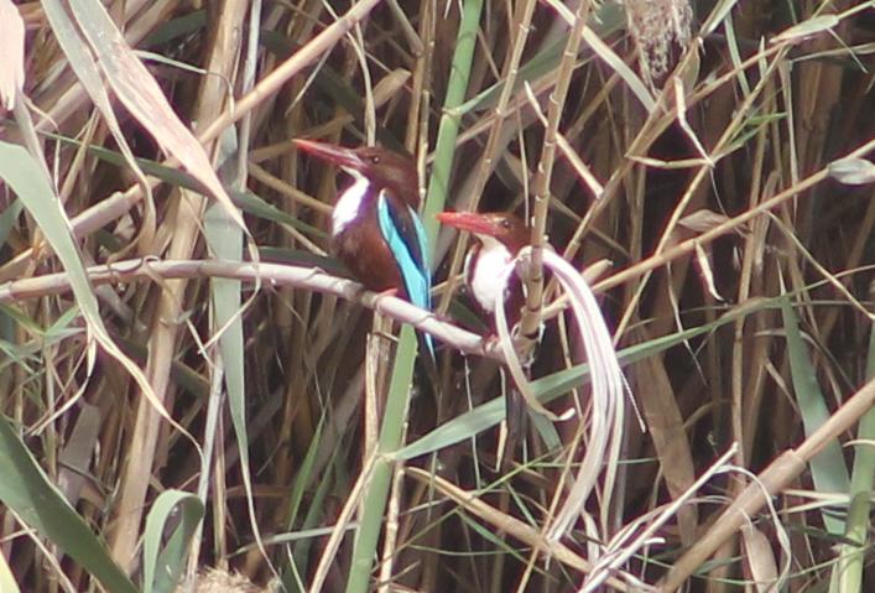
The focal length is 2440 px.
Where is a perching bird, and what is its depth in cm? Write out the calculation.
Location: (491, 284)
Edges: (484, 214), (511, 454)
Span in the image = √((511 − 484)² + (454 − 214)²) = 242 px
Actual span ≈ 19.2 cm
Distance from the camera = focal length × actual span / span in the image = 2440 × 19.2 / 242 = 193.6 cm
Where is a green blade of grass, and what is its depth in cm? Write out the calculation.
Location: (813, 417)
Edges: (784, 298), (843, 531)
Span in the image = √((843 − 784)² + (531 − 298)²) = 240 px
Actual span ≈ 18.6 cm
Distance from the camera = focal length × actual span / span in the image = 2440 × 18.6 / 240 = 189.1 cm
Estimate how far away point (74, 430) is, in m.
1.954
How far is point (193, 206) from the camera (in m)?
1.906
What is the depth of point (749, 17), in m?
2.092
